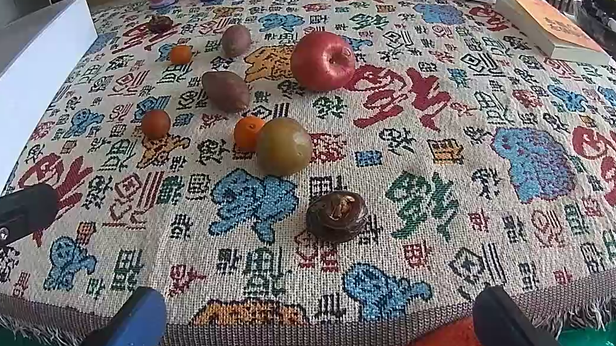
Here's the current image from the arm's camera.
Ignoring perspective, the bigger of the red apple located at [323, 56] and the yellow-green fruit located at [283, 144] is the red apple.
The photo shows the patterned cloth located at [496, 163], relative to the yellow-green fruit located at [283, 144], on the right.
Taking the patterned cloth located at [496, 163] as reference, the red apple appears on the left side in the photo.
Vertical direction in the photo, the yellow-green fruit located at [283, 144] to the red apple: up.
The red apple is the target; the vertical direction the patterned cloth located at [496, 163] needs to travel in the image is up.
